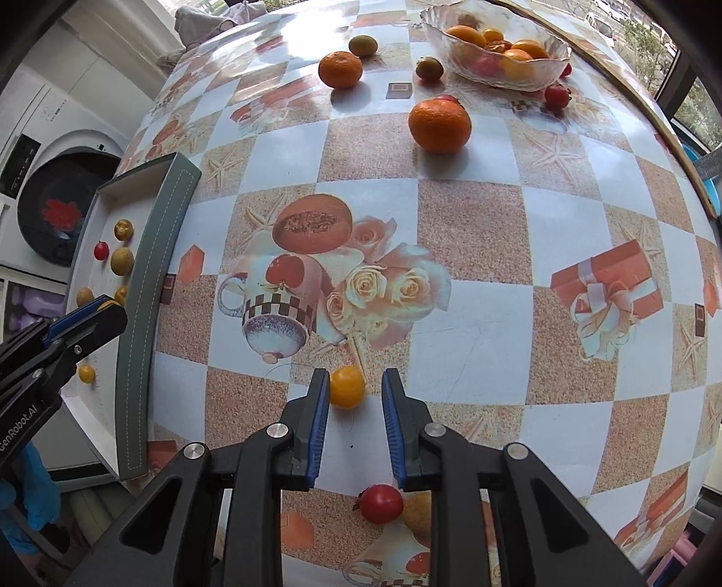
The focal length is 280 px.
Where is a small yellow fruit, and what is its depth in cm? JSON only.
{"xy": [346, 387], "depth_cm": 12.9}
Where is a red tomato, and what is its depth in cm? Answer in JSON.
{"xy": [380, 503], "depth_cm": 11.2}
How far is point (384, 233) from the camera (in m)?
0.15
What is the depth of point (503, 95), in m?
0.15
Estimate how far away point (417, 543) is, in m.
0.12
